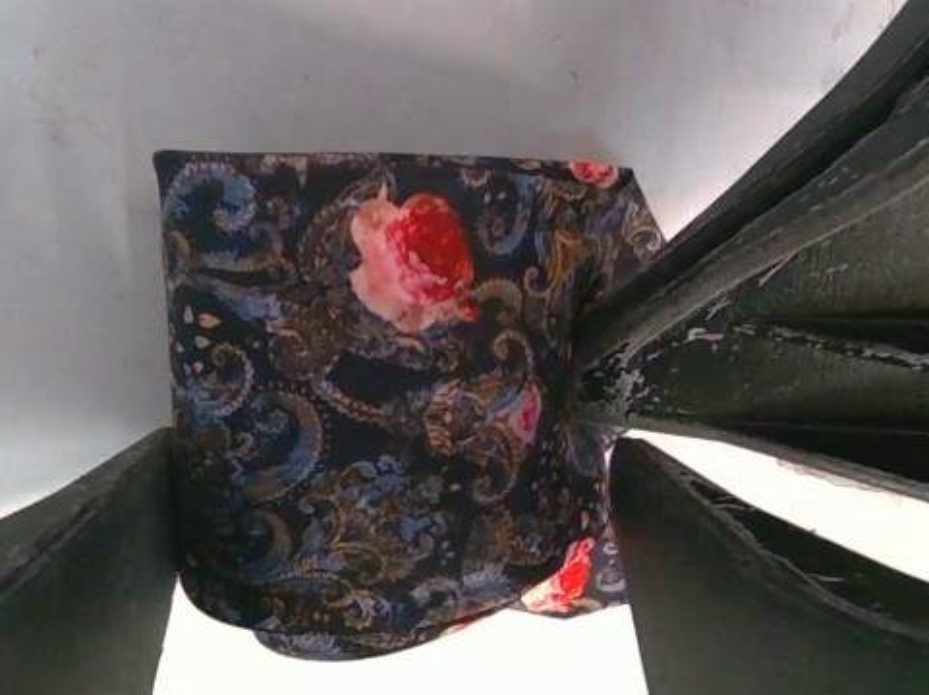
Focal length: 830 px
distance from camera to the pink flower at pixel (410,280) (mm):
113
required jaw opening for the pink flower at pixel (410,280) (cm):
1.5
